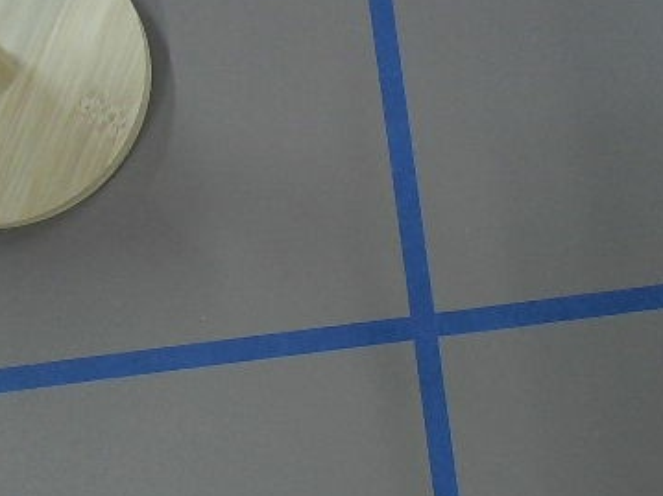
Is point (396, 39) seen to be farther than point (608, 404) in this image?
Yes

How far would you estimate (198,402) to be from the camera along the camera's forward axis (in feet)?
1.151

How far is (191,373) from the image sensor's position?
0.353 meters

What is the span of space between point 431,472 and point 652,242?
132 mm

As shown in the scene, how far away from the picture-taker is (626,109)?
0.360 meters

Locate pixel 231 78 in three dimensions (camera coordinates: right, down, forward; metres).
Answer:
(-0.042, -0.071, 0.372)

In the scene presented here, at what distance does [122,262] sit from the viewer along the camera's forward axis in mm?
362

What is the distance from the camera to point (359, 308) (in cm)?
35.3

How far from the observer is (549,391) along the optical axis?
0.343 m

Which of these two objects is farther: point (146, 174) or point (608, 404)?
point (146, 174)

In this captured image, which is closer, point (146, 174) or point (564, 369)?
point (564, 369)

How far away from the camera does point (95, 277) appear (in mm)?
361

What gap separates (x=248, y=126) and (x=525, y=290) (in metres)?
0.134

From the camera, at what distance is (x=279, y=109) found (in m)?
0.368

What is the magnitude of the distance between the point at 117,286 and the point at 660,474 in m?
0.235

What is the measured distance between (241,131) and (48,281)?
10.1cm

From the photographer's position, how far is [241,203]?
1.191 ft

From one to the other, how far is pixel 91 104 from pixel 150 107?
2.4 cm

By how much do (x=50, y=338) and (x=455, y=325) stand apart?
0.546ft

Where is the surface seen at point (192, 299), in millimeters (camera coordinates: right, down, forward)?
(-57, 22, 358)

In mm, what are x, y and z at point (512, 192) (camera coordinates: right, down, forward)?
(75, -23, 357)
